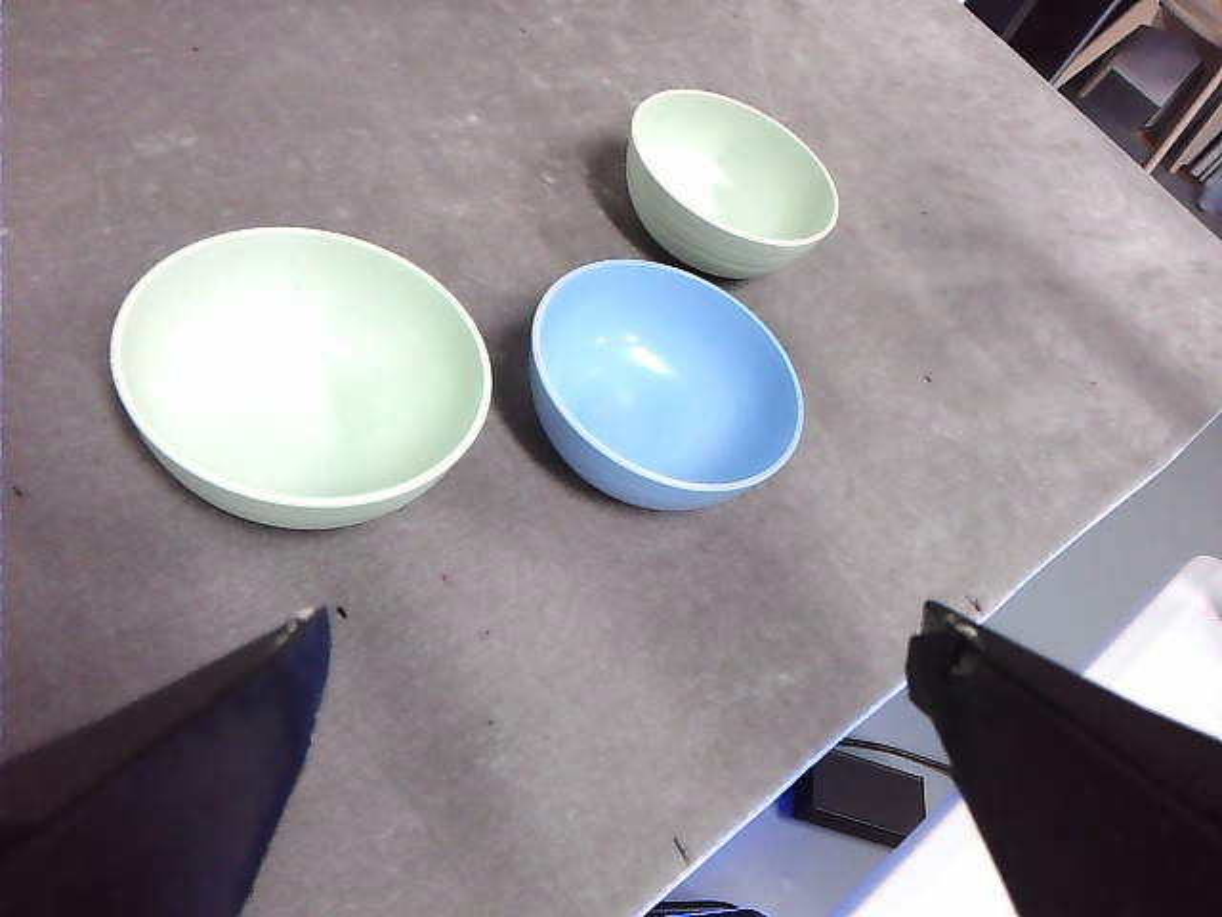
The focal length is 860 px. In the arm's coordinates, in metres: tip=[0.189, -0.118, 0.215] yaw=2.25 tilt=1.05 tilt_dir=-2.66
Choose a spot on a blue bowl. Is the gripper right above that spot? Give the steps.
Blue bowl: pixel (663, 383)
Where the gripper would land: (422, 912)
Error right in the image: about 0.092 m
Error up in the image: about 0.255 m
Image right, in the arm's axes = (cos(yaw), sin(yaw)) = (cos(2.25), sin(2.25)) = (-0.628, 0.778)
Image up, in the arm's axes = (-sin(yaw), cos(yaw)) = (-0.778, -0.628)
Move = error right * image right + error up * image up = 0.092 * (-0.628, 0.778) + 0.255 * (-0.778, -0.628) = (-0.256, -0.089) m
Goal = tip + move = (0.189, -0.118) + (-0.256, -0.089) = (-0.067, -0.207) m
Distance to move = sqrt((-0.256)^2 + (-0.089)^2) = 0.271 m
Lined up (within 0.02 m)? 0.271 >= 0.02, so no
